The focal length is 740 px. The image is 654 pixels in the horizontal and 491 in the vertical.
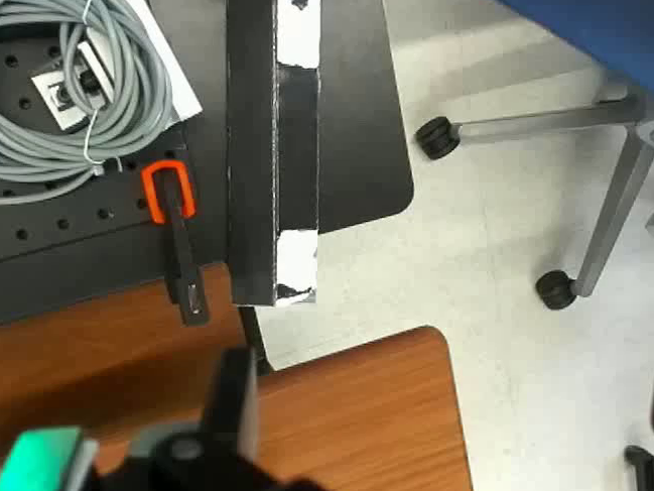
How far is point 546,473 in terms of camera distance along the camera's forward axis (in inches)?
58.64

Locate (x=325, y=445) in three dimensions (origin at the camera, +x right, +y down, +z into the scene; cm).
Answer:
(-0.1, 14.5, 52.7)

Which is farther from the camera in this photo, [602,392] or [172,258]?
[602,392]

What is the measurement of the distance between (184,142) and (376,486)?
0.934ft

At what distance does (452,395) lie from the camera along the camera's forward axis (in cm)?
55.1

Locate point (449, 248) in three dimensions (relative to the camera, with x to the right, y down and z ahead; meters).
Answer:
(0.224, 0.006, 1.347)

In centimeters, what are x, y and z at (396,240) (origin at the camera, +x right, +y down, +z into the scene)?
(12.4, -0.8, 131.4)

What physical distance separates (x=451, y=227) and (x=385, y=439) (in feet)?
2.756

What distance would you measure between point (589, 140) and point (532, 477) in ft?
2.229

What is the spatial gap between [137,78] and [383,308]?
92.7cm

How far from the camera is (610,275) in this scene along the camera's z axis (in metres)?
1.446

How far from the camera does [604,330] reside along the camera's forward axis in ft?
4.808

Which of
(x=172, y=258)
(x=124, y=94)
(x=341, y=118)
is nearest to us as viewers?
(x=124, y=94)

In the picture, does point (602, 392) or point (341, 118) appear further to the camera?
point (602, 392)

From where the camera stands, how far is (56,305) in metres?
0.484

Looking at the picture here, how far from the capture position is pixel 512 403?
144.0 centimetres

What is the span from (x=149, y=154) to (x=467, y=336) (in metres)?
1.009

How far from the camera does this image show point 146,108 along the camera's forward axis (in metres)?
0.462

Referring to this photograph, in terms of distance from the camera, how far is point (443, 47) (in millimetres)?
1276

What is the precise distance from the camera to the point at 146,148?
0.482m

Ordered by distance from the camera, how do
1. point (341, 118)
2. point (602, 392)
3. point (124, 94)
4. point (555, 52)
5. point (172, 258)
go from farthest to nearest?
point (602, 392) → point (555, 52) → point (341, 118) → point (172, 258) → point (124, 94)

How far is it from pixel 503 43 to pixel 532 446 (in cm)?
78.1

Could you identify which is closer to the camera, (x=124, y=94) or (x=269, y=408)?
(x=124, y=94)
